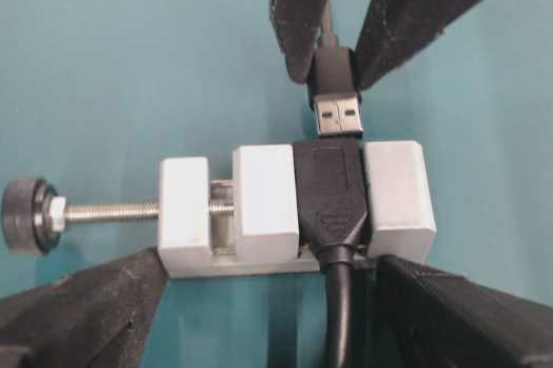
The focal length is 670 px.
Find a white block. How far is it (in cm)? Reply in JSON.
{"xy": [399, 196], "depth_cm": 16.0}
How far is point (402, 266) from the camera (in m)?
0.153
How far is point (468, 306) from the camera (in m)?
0.118
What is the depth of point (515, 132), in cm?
19.6
